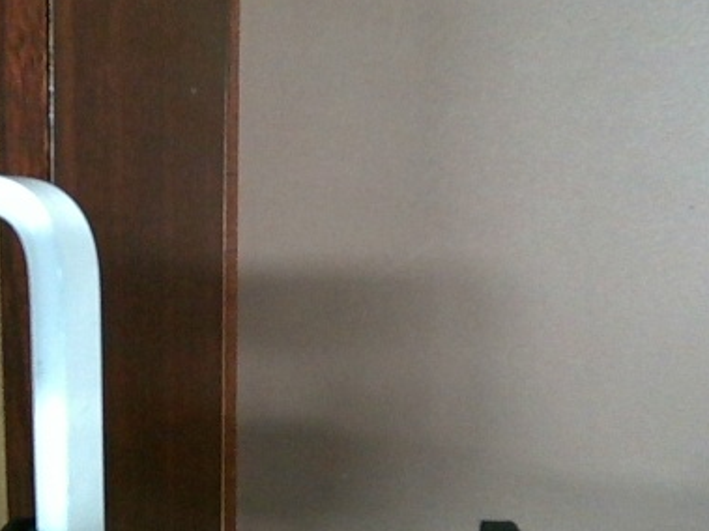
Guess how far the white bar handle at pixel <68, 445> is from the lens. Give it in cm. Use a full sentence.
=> The white bar handle at pixel <68, 445> appears at a camera distance of 13.0 cm.
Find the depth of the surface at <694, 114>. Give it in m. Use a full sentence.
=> The depth of the surface at <694, 114> is 0.243 m.
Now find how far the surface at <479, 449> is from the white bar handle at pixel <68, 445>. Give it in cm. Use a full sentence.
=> From the white bar handle at pixel <68, 445> to the surface at <479, 449> it is 17.4 cm.
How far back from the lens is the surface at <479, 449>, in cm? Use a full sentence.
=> The estimated depth of the surface at <479, 449> from the camera is 26.9 cm.
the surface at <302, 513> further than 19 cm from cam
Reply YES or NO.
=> YES
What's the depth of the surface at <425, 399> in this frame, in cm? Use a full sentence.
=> Relative to the camera, the surface at <425, 399> sits at a depth of 27.3 cm.
